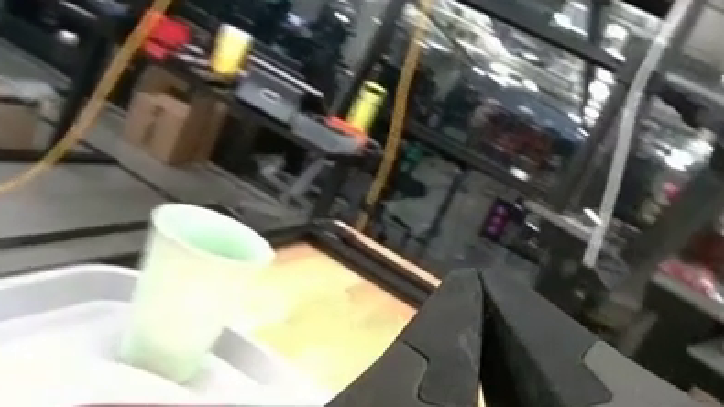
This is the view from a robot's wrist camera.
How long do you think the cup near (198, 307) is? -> roughly 11.5 cm
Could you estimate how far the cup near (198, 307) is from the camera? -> roughly 39.1 cm
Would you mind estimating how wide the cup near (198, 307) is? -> roughly 6.7 cm
